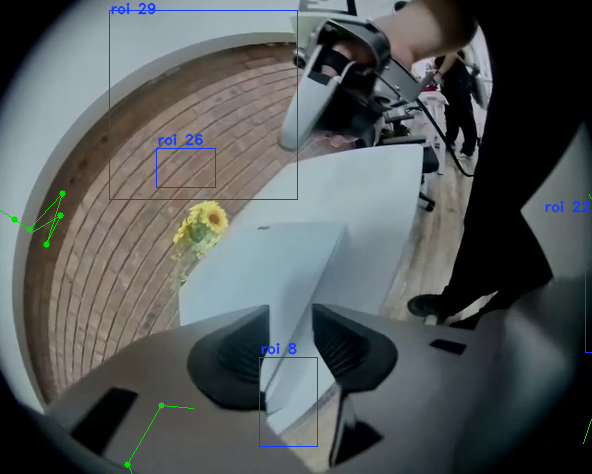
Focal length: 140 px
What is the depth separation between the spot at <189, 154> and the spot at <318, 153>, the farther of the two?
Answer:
Approx. 42.3cm.
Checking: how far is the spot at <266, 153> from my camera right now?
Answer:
Approx. 61.7cm.
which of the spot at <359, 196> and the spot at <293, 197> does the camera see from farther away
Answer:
The spot at <293, 197>.
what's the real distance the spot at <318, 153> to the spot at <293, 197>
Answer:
Approx. 61.7cm.
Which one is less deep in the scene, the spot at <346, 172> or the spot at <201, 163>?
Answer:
The spot at <346, 172>.
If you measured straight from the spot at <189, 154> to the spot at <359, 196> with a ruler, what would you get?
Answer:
Approx. 60.2cm.
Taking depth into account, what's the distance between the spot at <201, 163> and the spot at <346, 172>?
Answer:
Approx. 53.1cm.
